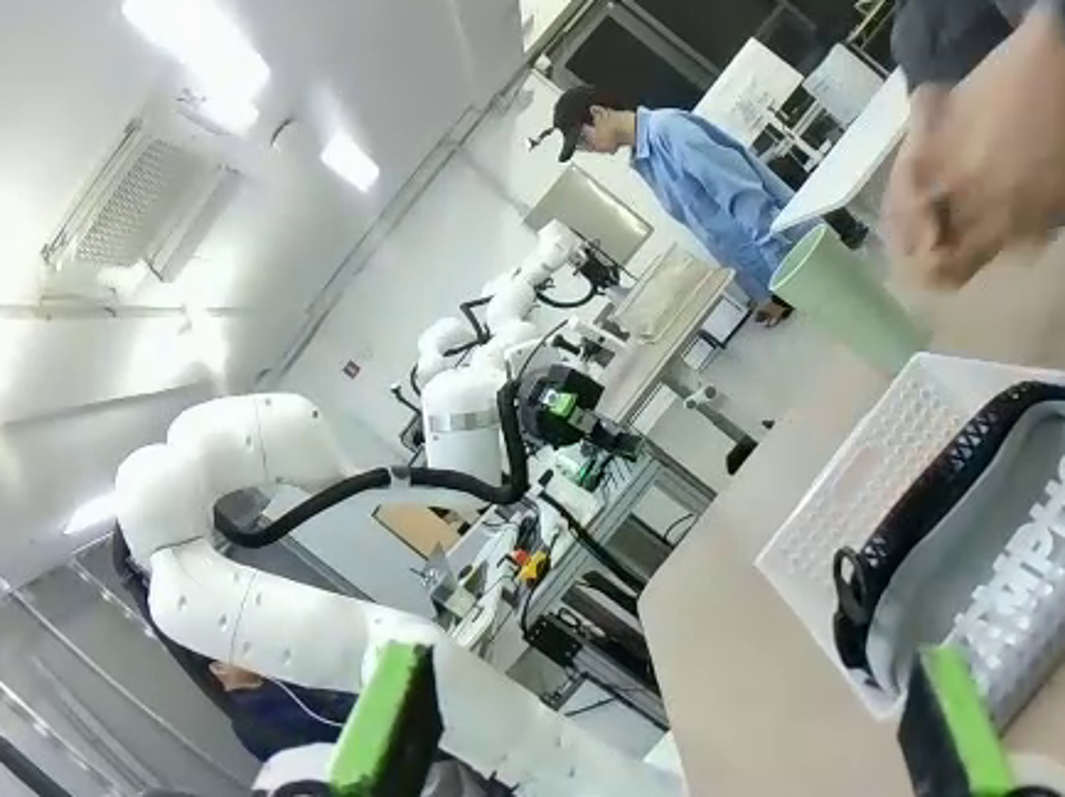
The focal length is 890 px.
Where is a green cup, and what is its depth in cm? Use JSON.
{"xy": [825, 281], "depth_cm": 85.0}
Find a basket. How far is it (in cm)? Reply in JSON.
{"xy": [1039, 571], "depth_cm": 40.9}
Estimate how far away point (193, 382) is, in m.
4.28
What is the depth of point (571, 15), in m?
5.39
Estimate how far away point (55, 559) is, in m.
3.56
